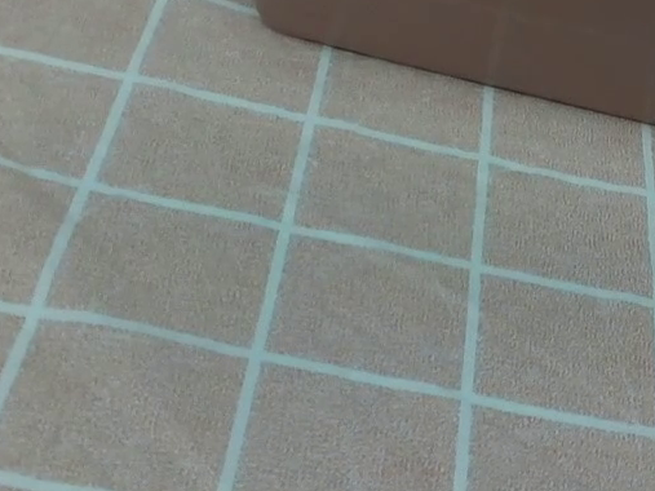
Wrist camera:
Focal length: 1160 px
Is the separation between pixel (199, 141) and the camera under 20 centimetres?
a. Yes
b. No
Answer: b
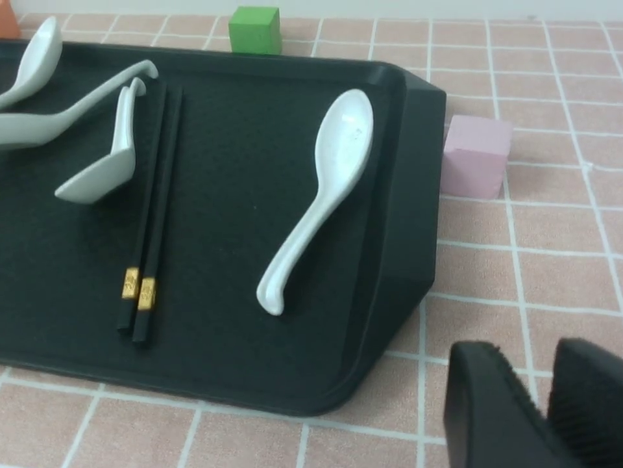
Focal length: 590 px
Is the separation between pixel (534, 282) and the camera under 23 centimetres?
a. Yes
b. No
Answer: b
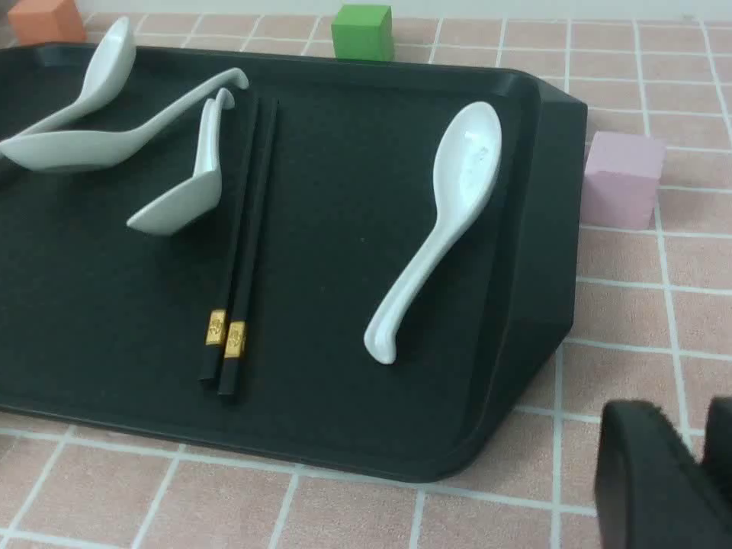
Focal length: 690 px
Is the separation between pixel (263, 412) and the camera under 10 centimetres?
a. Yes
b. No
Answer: b
